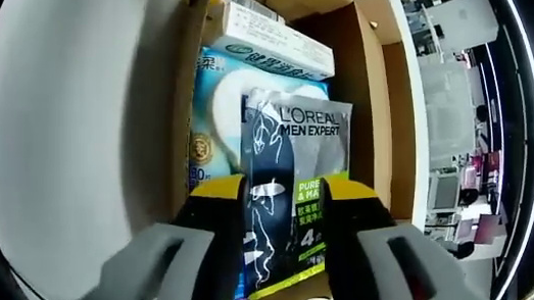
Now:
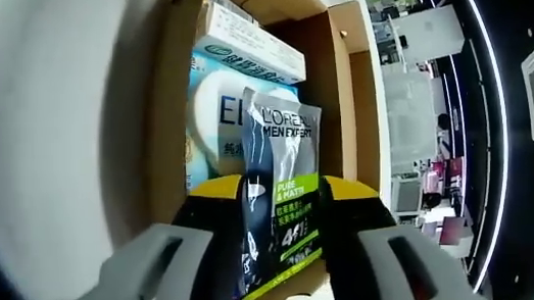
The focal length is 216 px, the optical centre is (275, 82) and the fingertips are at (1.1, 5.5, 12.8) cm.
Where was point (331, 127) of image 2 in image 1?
[364, 123]
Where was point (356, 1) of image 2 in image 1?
out of view
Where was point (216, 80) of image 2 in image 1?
[237, 79]
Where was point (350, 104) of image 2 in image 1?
[384, 99]
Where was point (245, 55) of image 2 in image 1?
[267, 53]
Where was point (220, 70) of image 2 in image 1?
[240, 69]
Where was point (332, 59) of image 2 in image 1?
[361, 52]
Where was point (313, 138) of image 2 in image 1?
[343, 135]
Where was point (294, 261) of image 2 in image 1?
[315, 261]
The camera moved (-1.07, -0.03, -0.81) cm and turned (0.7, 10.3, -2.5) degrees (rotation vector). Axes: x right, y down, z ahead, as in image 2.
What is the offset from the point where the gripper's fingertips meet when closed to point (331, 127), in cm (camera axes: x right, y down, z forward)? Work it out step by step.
In image 1: (364, 123)
Lens distortion: too large to triangulate
Depth by eye ~ 20.9 cm
Right of the camera ~ 5.7 cm
Down from the camera ~ 4.5 cm
Offset = (right, down, depth) - fingertips = (5.7, 4.5, 20.9) - (1.1, 5.5, 12.8) = (4.6, -1.0, 8.1) cm
Between the fingers? no
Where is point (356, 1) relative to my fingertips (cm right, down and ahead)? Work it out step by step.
In image 1: out of view, so can't triangulate
Depth by eye ~ 23.5 cm
Right of the camera ~ 9.9 cm
Down from the camera ~ -9.8 cm
Offset = (right, down, depth) - fingertips = (9.9, -9.8, 23.5) - (1.1, 5.5, 12.8) = (8.8, -15.3, 10.7) cm
Between the fingers? no
